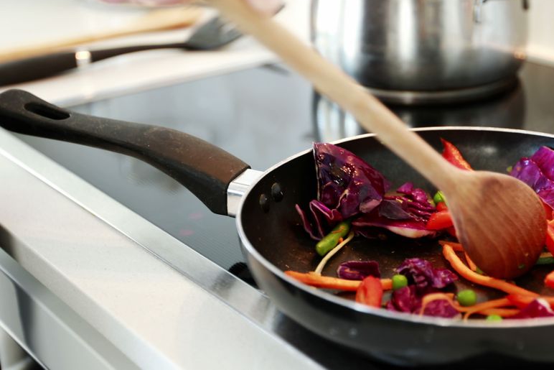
- What depth does the camera see the surface at (235,187) at? No need to be exact.
- 628 mm.
- If I'm looking through this camera, how far away is the surface at (95,254)? No need to be exact.
- 635 mm.
- In the actual world, the wooden spoon at pixel (468,195) is how far from the sliced carrot at pixel (332,281)? No need to be exact.
- 84 mm.
- Is the wooden spoon at pixel (468,195) at less than 1100 mm from the camera? (Y/N)
- Y.
- what depth is the sliced carrot at pixel (332,281) at
No need to be exact.
- 592 mm.
- From the surface at (235,187), how far is the surface at (544,182)? No need to be exact.
- 180 mm.
- From where this photo was taken, how far away is the surface at (544,182)? No need to be exact.
- 671 mm.
